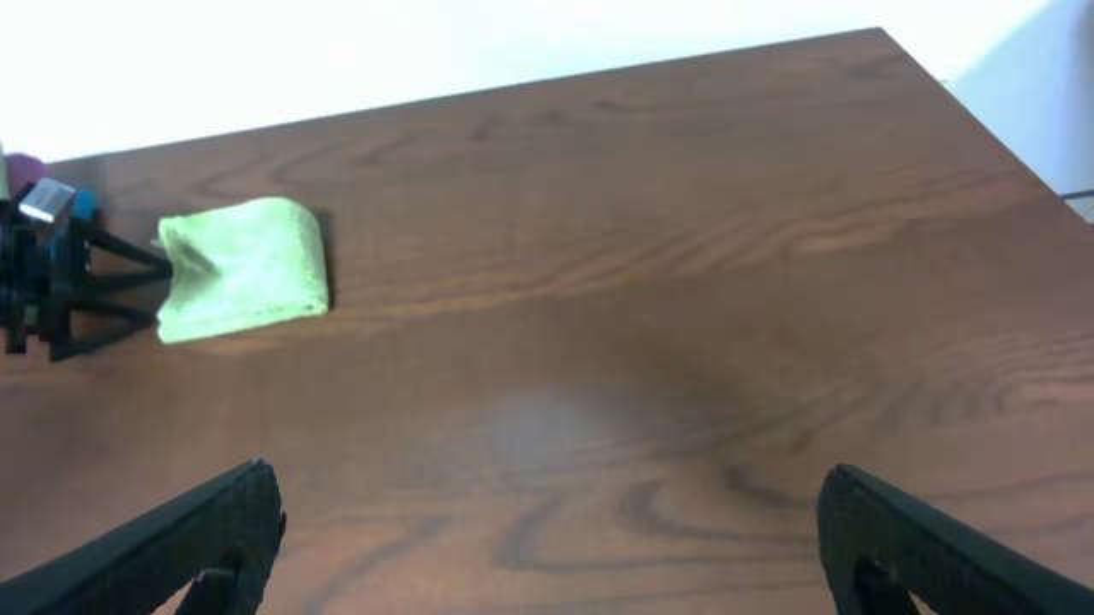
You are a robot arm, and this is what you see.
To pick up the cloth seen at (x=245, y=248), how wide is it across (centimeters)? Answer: Roughly 14.0 centimeters.
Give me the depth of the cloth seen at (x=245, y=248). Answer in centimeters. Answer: Roughly 52.2 centimeters.
